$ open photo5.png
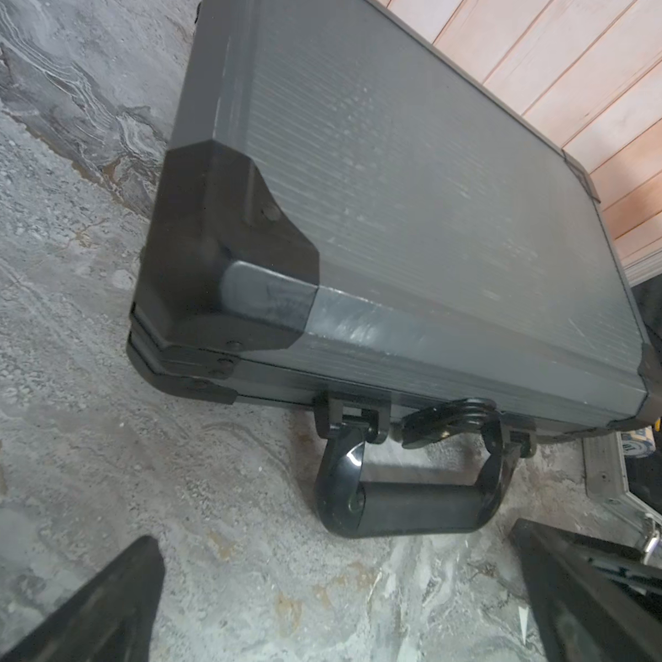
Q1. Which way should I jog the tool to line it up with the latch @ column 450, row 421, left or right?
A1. right

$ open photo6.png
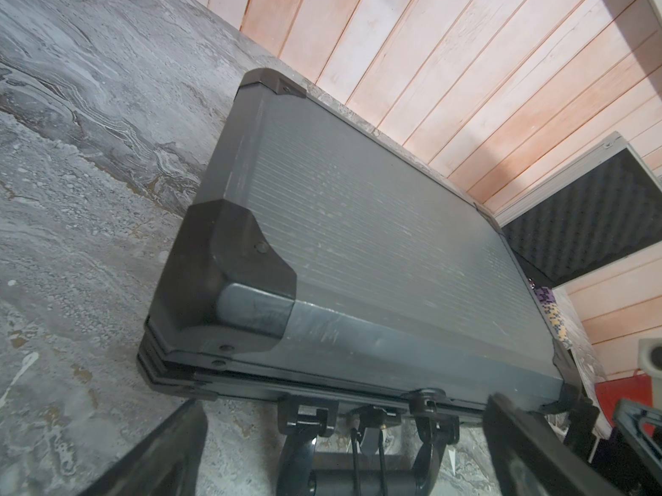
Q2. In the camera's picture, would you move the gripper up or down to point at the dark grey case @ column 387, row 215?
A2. Move up in the image.

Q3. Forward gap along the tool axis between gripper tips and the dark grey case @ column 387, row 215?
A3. 5.6 inches or so.

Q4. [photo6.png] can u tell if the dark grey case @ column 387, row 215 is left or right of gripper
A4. Easy: right.

